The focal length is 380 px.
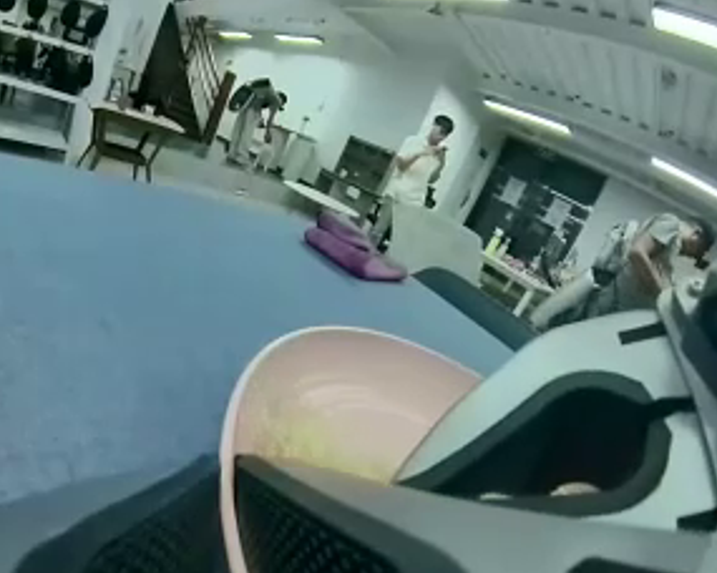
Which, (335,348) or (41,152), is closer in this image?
(335,348)

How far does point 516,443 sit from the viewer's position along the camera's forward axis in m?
0.131

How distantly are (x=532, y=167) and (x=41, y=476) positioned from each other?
5664 millimetres

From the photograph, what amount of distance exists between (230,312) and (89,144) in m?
2.931

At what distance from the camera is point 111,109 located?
197.4 centimetres

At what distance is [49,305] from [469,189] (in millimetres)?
5480

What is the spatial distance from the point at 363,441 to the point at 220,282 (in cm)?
16.0

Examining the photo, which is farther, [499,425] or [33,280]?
[33,280]

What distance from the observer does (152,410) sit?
0.138m

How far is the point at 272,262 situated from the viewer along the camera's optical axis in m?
0.375

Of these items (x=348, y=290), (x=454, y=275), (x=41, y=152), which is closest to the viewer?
(x=348, y=290)

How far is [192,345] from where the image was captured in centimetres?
19.0

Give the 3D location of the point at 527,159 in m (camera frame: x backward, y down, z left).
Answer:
(-5.004, -1.594, -2.263)

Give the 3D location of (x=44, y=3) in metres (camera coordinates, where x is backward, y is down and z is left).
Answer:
(-1.647, -2.090, 2.049)

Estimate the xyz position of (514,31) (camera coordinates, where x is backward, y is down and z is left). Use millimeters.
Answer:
(-3114, -2183, -1529)

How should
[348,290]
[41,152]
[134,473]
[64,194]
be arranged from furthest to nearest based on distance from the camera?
[41,152] → [348,290] → [64,194] → [134,473]

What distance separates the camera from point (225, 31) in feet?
14.910

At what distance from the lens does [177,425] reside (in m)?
0.139

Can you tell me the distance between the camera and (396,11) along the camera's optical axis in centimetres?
335.5

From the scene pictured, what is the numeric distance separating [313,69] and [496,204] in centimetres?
295.4

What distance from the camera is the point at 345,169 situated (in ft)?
14.930

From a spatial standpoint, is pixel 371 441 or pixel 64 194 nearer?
pixel 371 441

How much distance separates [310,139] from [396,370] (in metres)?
4.863
